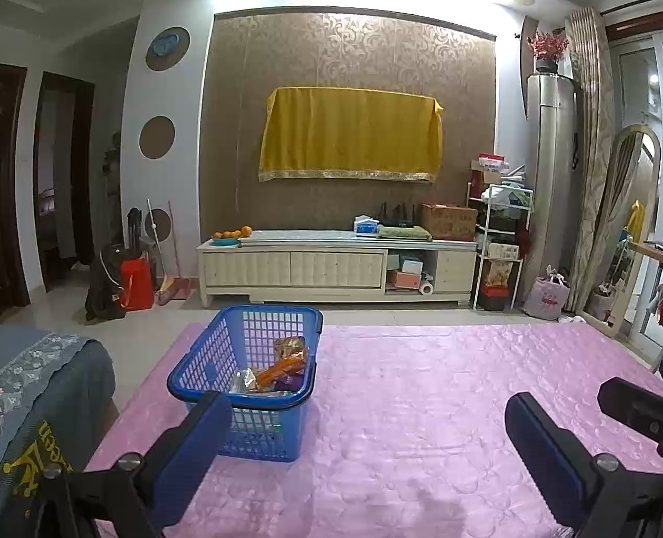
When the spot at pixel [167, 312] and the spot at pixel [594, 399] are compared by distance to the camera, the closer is the spot at pixel [594, 399].
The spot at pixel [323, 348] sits 26 inches from the camera.
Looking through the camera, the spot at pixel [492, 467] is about 13 inches away.
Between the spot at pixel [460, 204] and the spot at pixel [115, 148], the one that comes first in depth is the spot at pixel [460, 204].
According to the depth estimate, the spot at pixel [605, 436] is 13 inches from the camera.
